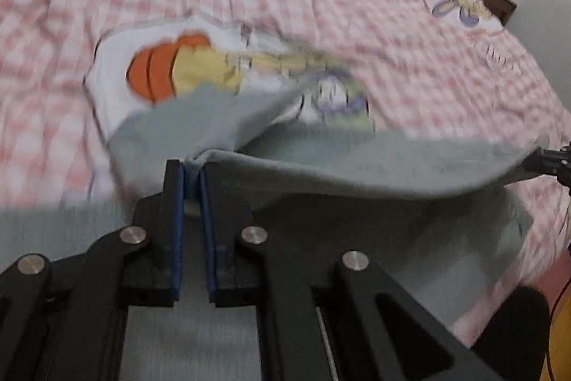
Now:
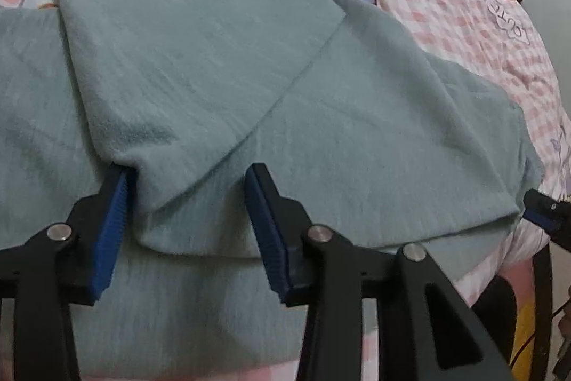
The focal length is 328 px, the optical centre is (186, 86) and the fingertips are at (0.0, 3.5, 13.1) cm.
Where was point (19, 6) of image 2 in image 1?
[90, 193]
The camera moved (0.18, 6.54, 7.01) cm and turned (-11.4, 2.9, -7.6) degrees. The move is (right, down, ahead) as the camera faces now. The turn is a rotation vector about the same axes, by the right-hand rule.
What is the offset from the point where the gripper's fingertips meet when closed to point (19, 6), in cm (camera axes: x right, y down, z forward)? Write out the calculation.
Match in image 1: (90, 193)
Lens distortion: too large to triangulate
Depth ~ 15.6 cm
Right of the camera ~ -9.0 cm
Down from the camera ~ -4.3 cm
Offset = (right, down, depth) - fingertips = (-9.0, -4.3, 15.6) - (0.0, 3.5, 13.1) = (-9.0, -7.8, 2.5) cm
Between the fingers? no
